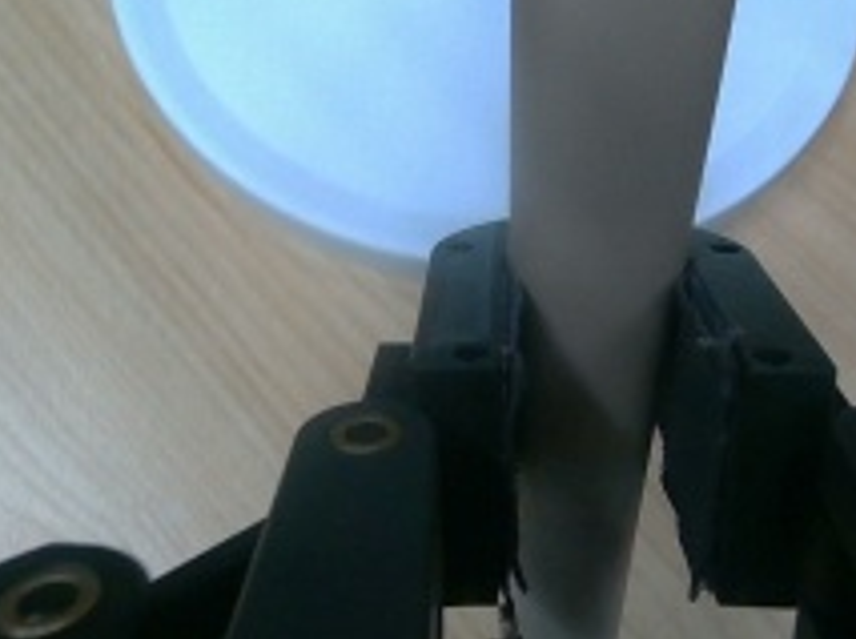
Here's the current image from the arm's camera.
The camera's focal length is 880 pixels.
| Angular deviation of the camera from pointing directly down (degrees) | 19° |
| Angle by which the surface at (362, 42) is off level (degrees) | 1° |
